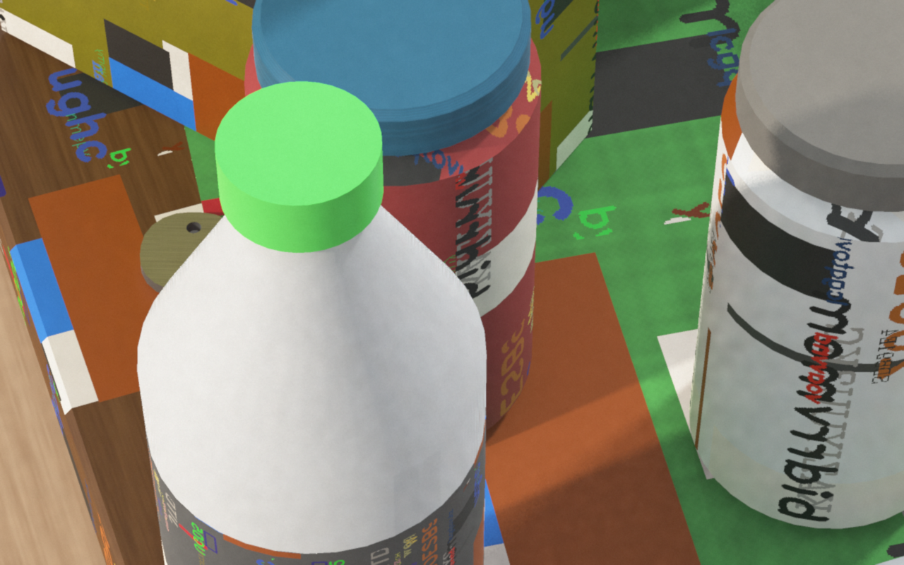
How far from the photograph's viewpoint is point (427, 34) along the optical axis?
61.8cm

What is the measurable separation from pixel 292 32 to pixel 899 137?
5.33 inches

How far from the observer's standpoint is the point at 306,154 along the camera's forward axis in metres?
0.498

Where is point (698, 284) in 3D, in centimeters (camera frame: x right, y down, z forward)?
(6.5, 0.0, 73.9)

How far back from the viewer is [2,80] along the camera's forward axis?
0.786 meters

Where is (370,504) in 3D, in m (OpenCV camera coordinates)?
(-0.016, 0.042, 0.532)

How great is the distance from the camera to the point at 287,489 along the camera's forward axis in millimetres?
525

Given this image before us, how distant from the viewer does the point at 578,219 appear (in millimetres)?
753

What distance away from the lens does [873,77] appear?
60.1cm

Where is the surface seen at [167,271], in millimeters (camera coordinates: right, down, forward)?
(-75, -3, 737)

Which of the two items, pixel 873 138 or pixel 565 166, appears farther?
pixel 565 166

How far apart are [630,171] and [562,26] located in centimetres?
6.0

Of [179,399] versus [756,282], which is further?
[756,282]

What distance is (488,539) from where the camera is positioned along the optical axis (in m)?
0.687

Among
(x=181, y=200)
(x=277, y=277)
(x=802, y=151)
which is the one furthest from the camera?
(x=181, y=200)

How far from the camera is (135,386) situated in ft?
2.355

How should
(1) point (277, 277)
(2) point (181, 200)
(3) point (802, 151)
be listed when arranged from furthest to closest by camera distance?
(2) point (181, 200)
(3) point (802, 151)
(1) point (277, 277)

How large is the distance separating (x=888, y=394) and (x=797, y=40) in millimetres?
89

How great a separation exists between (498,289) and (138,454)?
10.8 cm

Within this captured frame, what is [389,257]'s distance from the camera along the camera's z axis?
51.9 centimetres

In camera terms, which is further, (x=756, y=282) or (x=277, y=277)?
(x=756, y=282)

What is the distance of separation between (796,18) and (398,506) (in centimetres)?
15.3

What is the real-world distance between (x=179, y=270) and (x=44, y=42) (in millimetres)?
261
